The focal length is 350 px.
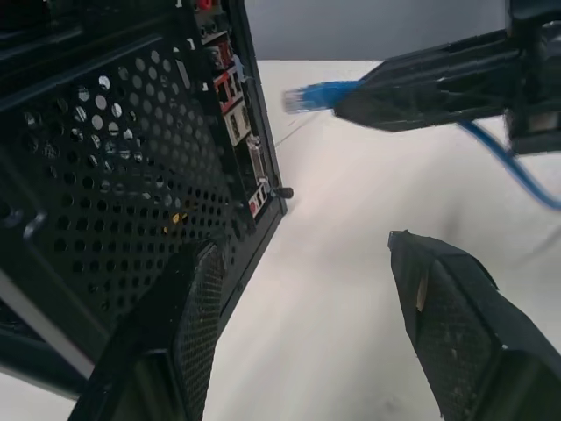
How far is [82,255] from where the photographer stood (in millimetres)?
125

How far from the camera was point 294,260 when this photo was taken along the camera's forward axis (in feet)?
0.84

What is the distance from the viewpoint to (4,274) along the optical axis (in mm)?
102

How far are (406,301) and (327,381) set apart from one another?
112mm

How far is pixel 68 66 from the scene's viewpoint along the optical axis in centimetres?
11.5

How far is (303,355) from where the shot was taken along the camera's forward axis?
19.6 centimetres

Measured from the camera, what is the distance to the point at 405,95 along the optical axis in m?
0.13

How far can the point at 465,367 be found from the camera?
0.210 feet

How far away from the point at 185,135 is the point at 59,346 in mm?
105

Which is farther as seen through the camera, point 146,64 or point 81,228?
point 146,64

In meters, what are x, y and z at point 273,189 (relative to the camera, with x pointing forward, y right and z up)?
(0.277, -0.005, 0.018)

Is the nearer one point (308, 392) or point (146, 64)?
point (146, 64)

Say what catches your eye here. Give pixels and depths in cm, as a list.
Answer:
- plug (307, 96): 16.9 cm

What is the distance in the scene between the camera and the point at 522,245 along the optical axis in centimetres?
22.6

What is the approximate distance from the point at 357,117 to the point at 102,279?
4.85 inches

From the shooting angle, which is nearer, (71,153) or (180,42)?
(71,153)

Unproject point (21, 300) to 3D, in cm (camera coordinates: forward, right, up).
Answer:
(10.8, -8.2, -2.8)

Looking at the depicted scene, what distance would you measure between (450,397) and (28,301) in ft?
0.40
